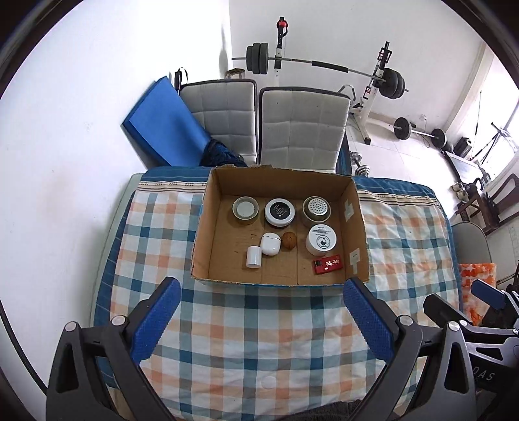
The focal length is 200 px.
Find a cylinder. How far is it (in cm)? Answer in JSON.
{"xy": [253, 256], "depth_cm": 42.2}
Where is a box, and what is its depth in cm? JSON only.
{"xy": [353, 226], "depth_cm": 42.5}
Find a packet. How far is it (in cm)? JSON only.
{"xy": [328, 265], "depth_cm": 43.1}
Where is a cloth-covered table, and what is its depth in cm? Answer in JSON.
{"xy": [253, 340], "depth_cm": 36.4}
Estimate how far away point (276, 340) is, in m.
0.363
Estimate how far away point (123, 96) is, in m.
0.449
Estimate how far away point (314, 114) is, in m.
0.745
